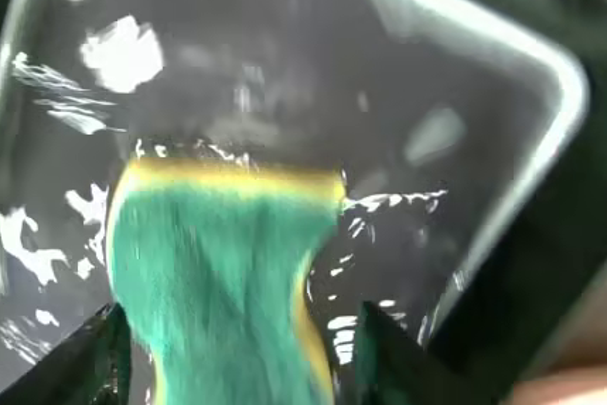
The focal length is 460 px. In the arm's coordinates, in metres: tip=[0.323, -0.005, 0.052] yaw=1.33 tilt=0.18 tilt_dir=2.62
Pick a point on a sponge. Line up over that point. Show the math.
Sponge: pixel (221, 278)
Where the gripper would land: (233, 238)
Gap right in the image ≈ -0.003 m
Gap up in the image ≈ -0.011 m
Image right, in the arm's axes = (cos(yaw), sin(yaw)) = (cos(1.33), sin(1.33)) = (0.238, 0.971)
Image up, in the arm's axes = (-sin(yaw), cos(yaw)) = (-0.971, 0.238)
Move = gap right × image right + gap up × image up = -0.003 × (0.238, 0.971) + (-0.011) × (-0.971, 0.238) = (0.010, -0.006) m
New position = tip + move = (0.323, -0.005) + (0.010, -0.006) = (0.333, -0.011) m
Distance to move = √(0.010² + (-0.006)²) = 0.012 m
Lined up already (within 0.02 m)? 0.012 < 0.02, so yes
